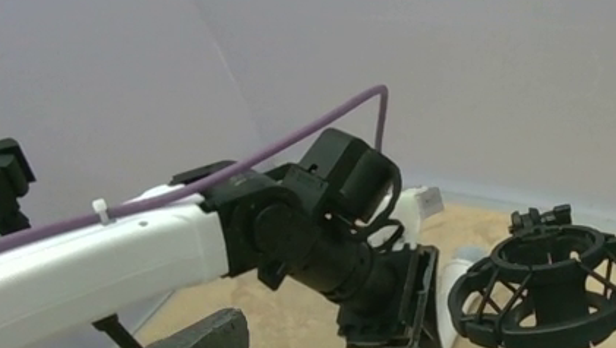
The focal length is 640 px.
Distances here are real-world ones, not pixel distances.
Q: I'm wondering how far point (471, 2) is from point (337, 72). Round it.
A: Close to 24 cm.
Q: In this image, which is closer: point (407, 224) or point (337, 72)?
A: Point (407, 224) is closer to the camera.
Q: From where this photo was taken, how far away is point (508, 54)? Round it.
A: Looks like 65 cm.
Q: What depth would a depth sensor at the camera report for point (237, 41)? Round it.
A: Estimated at 92 cm.
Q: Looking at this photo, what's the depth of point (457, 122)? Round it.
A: It's about 76 cm away.
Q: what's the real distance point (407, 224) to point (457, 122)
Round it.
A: Estimated: 23 cm.
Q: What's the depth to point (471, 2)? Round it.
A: Roughly 64 cm from the viewpoint.
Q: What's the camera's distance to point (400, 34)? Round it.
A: Its depth is about 73 cm.
